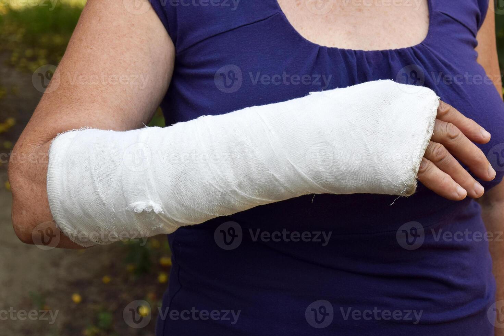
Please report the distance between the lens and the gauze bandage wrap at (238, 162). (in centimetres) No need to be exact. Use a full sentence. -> Seen from the camera, the gauze bandage wrap at (238, 162) lies at a depth of 54 cm.
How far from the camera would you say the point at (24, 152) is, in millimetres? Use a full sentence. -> The point at (24, 152) appears at a camera distance of 552 mm.
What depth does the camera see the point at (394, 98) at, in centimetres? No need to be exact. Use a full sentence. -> Relative to the camera, the point at (394, 98) sits at a depth of 54 cm.
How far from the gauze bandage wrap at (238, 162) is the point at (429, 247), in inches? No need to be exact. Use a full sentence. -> Measured in 3D, the distance from the point at (429, 247) to the gauze bandage wrap at (238, 162) is 8 in.
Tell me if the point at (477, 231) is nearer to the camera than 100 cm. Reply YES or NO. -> YES
